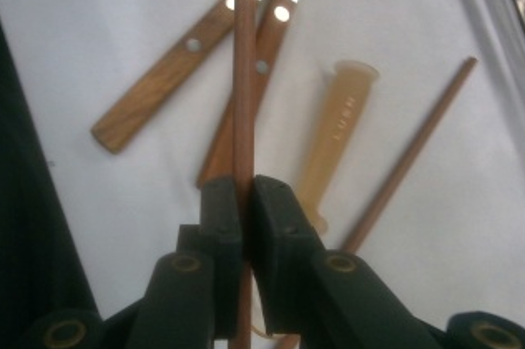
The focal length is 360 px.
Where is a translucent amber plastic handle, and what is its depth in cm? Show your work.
Location: (356, 75)
Opposite edges: (313, 138), (345, 149)
Size in the image = √((345 − 313)² + (149 − 138)²) = 34 px
Actual size ≈ 1.5 cm
Depth = focal length × actual size / size in the image = 360 × 1.5 / 34 = 15.9 cm
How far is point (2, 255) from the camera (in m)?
0.186
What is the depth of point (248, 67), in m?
0.090
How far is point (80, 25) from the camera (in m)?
0.173
